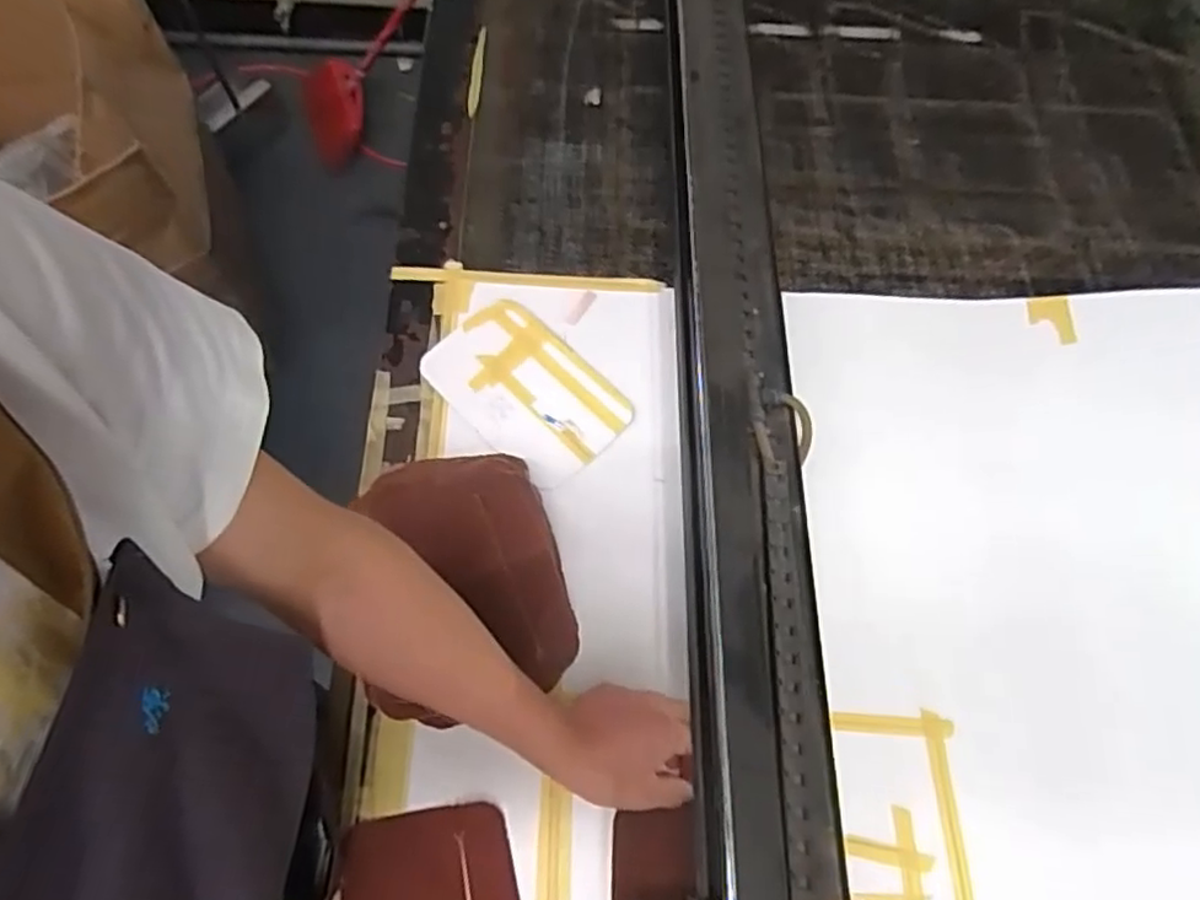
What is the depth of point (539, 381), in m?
0.771
